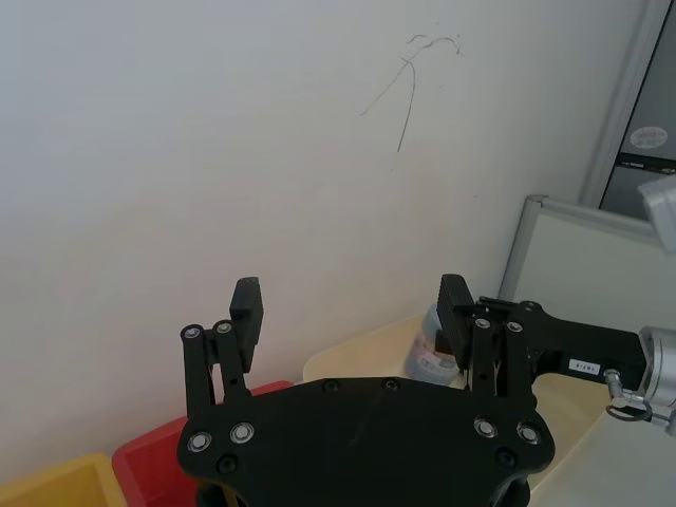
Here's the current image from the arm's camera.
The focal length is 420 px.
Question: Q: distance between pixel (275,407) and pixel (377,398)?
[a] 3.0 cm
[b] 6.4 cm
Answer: a

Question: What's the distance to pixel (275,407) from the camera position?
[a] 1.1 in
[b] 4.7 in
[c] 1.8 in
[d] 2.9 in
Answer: b

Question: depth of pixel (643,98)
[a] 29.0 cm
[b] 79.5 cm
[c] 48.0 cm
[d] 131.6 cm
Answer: b

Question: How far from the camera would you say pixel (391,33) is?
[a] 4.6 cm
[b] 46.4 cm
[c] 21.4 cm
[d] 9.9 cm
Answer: b

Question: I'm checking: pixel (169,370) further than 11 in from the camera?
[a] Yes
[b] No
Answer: a

